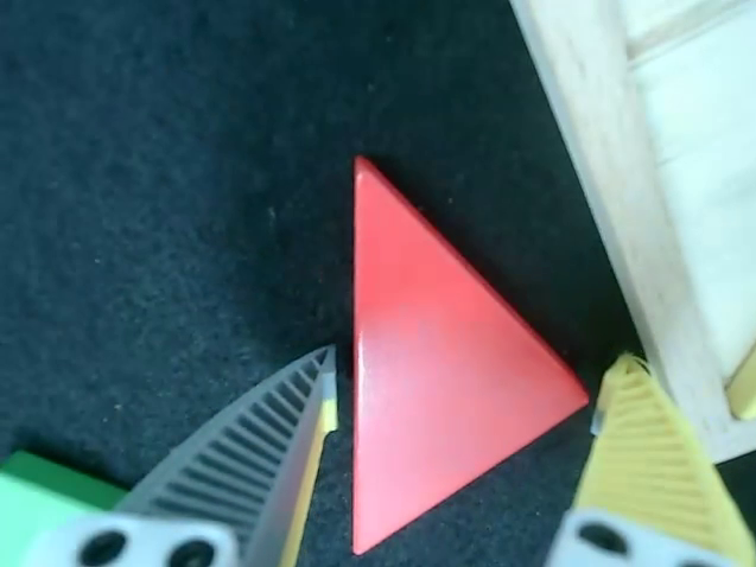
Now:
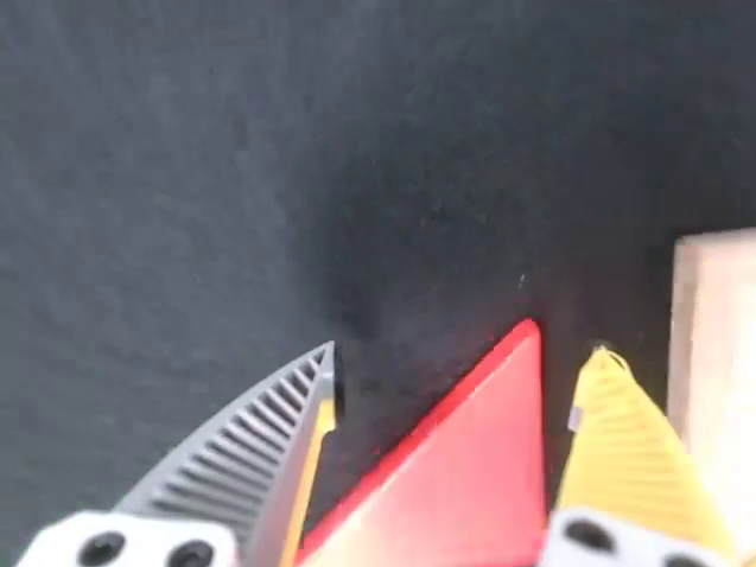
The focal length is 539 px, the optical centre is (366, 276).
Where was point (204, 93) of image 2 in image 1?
out of view
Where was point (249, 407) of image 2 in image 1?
on the gripper
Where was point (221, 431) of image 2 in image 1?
on the gripper
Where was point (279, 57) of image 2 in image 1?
out of view
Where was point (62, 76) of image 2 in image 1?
out of view
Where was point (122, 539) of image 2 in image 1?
on the gripper
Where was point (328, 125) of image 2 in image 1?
out of view
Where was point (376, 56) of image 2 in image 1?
out of view
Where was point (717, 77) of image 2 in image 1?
out of view
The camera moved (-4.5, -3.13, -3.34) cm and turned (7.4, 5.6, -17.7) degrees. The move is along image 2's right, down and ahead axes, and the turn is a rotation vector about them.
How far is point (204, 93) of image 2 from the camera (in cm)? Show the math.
Same point in image 1: out of view, so can't triangulate
Depth by eye ~ 10.7 cm
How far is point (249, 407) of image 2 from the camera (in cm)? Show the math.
Same point in image 1: it moves with the camera, so can't triangulate
Depth by eye ~ 10.2 cm
